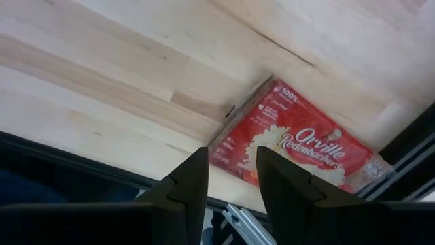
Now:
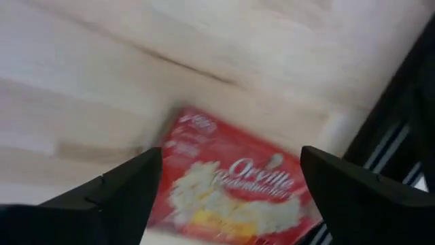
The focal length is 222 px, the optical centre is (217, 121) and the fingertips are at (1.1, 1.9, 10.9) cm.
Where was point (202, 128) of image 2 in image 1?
[287, 99]
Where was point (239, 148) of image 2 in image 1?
[308, 119]
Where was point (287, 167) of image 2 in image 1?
[342, 141]
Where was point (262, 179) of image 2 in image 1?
[319, 147]
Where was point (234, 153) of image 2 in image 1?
[304, 123]
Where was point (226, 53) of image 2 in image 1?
[318, 41]
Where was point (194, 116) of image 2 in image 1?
[283, 88]
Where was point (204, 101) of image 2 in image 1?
[289, 76]
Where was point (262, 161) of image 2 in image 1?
[323, 133]
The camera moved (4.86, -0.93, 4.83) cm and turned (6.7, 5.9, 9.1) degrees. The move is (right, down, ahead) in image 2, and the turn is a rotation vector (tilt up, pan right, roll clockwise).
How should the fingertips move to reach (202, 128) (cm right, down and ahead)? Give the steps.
Match in image 1: (287, 99)
Lens distortion: small
With the camera's turn undone = (287, 99) rotated by (-6.7, -5.9, -9.1) degrees = (260, 117)
Disparity in x = 260 - 202 = 58 px
Pixels from centre = 260 - 217 = 43 px
Depth = (focal length * move right - pixels from centre * move ahead) / disparity = (222 * 4.86 - 43 * 4.83) / 58 = (1078.92 - 207.69) / 58 = 871.23 / 58 = 15.0 cm
Right of the camera = (x - centre x) * depth / focal length = (202 - 217) * 15.0 / 222 = -1.0 cm
Down from the camera = (y - centre y) * depth / focal length = (128 - 121) * 15.0 / 222 = 0.5 cm
From the fingertips = (right, down, depth) - fingertips = (-1.0, 0.5, 15.0) - (1.1, 1.9, 10.9) = (-2.1, -1.4, 4.1) cm
Between the fingers? no
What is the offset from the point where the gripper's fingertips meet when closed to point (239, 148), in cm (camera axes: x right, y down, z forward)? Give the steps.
Match in image 1: (308, 119)
Lens distortion: small
With the camera's turn undone = (308, 119) rotated by (-6.7, -5.9, -9.1) degrees = (283, 132)
Disparity in x = 283 - 239 = 44 px
Pixels from centre = 283 - 217 = 66 px
Depth = (focal length * move right - pixels from centre * move ahead) / disparity = (222 * 4.86 - 66 * 4.83) / 44 = (1078.92 - 318.78) / 44 = 760.14 / 44 = 17.3 cm
Right of the camera = (x - centre x) * depth / focal length = (239 - 217) * 17.3 / 222 = 1.7 cm
Down from the camera = (y - centre y) * depth / focal length = (148 - 121) * 17.3 / 222 = 2.1 cm
From the fingertips = (right, down, depth) - fingertips = (1.7, 2.1, 17.3) - (1.1, 1.9, 10.9) = (0.6, 0.2, 6.4) cm
Between the fingers? no
